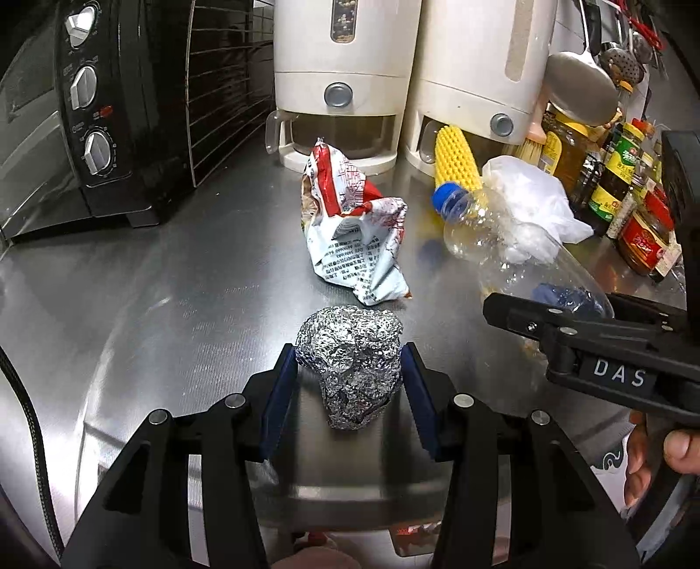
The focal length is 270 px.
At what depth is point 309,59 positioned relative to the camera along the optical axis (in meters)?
0.18

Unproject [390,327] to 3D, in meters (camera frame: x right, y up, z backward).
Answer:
(0.017, -0.018, -0.108)

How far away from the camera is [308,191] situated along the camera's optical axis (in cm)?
17.3

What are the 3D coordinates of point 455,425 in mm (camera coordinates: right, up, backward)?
(31, -42, -67)

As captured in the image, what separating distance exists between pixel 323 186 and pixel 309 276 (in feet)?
0.20

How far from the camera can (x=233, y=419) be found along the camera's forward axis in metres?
0.07

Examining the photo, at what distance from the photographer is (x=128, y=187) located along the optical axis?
0.17 m

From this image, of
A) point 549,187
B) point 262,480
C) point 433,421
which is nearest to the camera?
point 433,421

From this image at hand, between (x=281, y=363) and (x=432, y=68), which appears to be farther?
(x=432, y=68)

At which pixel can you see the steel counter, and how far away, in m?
[166, 285], 0.160 m

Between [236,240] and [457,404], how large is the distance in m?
0.19

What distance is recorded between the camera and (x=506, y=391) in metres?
0.13

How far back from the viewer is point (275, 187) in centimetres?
25.7

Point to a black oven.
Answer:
[88,110]

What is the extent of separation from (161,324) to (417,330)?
0.522 feet

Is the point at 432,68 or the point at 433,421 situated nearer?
the point at 433,421

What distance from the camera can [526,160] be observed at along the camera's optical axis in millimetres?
302

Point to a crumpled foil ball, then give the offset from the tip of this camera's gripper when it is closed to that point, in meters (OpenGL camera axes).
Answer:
[350,363], offset (0.001, 0.003, 0.030)

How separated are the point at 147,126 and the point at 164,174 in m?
0.05

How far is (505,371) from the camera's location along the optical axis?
13.5 cm
